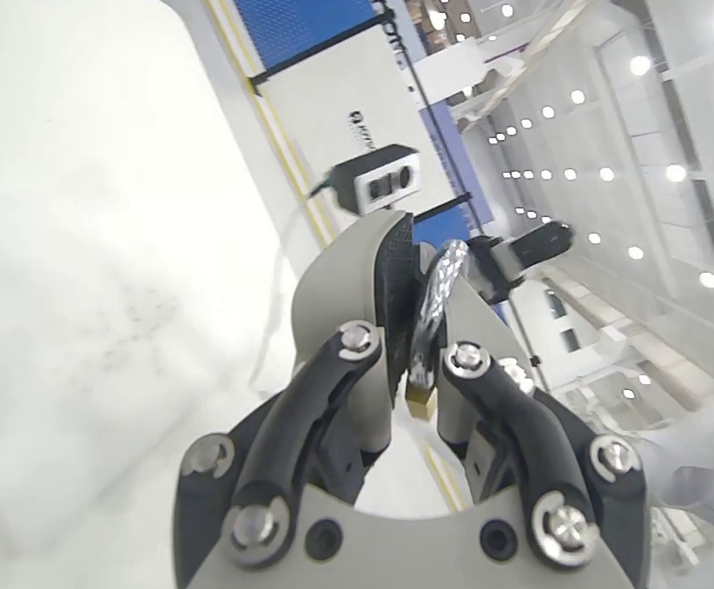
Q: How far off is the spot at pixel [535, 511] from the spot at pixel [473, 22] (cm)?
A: About 733.5 cm
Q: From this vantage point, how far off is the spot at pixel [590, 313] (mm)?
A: About 6229 mm
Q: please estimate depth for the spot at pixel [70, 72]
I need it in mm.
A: About 379 mm
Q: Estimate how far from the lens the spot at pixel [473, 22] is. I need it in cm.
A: About 580.0 cm
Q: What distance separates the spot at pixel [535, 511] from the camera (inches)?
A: About 2.4 in
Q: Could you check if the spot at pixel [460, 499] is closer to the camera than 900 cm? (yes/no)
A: Yes
